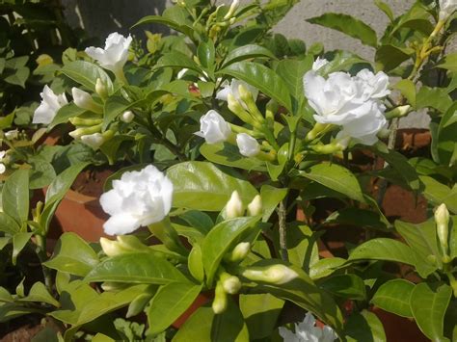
Q1. What's the z-distance of the double white flower at pixel [349, 102] from the camera in millimeters?
A1. 549

Q2. What's the z-distance of the green leaf at pixel [136, 270] from the camera in millimeters?
A2. 508

Q3. What's the z-distance of the stem at pixel [282, 231] from the camera in millimeters?
A3. 625

